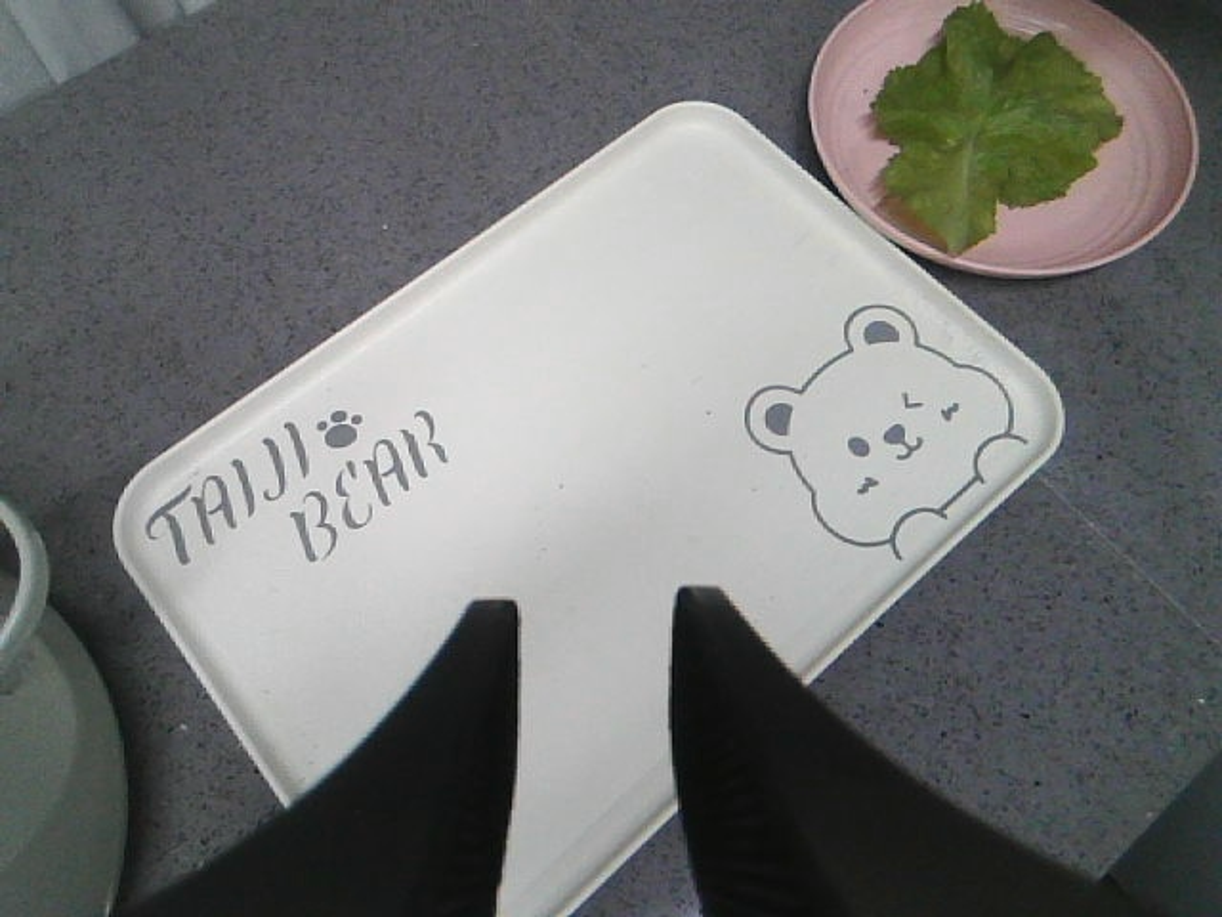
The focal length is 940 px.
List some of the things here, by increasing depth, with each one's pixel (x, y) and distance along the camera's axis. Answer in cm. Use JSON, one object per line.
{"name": "light green pot", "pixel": [62, 765], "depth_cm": 33.3}
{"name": "white rectangular tray", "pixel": [684, 360], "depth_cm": 46.9}
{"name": "green lettuce leaf", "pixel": [988, 117], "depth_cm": 50.8}
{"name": "pink plate", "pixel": [1142, 176], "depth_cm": 50.8}

